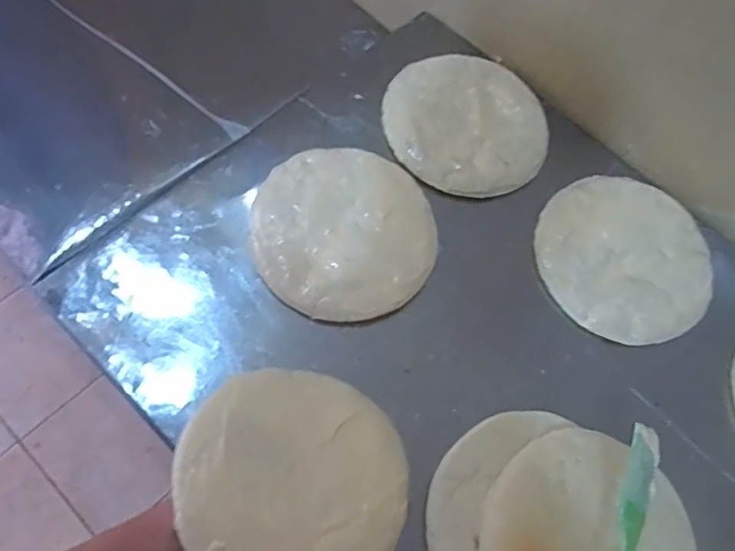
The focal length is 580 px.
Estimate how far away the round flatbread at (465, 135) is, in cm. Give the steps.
Endpoints: (382, 125), (548, 125)
Real size ≈ 20.2 cm
Size in the image = 548 − 382 = 166 px
Distance = focal length × real size / size in the image = 580 × 20.2 / 166 = 70.6 cm
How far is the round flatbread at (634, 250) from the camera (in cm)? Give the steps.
Endpoints: (535, 263), (712, 263)
Real size ≈ 20.0 cm
Size in the image = 712 − 535 = 177 px
Distance = focal length × real size / size in the image = 580 × 20.0 / 177 = 65.5 cm
